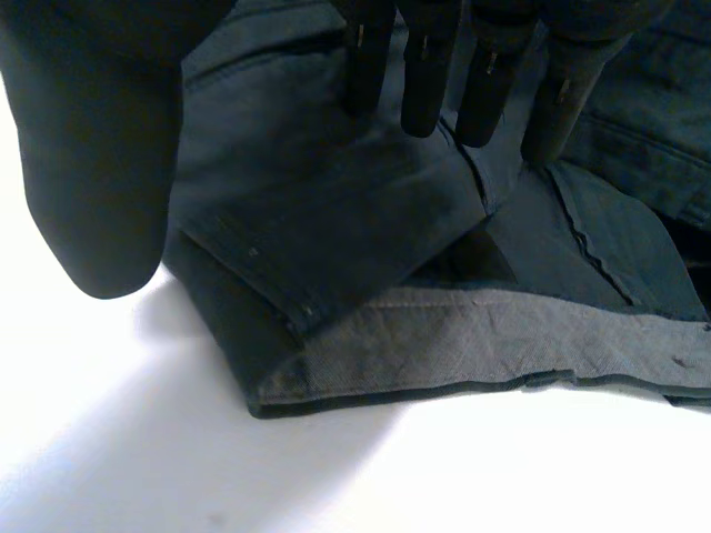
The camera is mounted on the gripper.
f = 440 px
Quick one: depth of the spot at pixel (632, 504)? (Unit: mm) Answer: 218 mm.
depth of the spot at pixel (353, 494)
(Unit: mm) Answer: 186 mm.
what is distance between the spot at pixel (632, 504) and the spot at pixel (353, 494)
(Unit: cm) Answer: 14.6 cm.
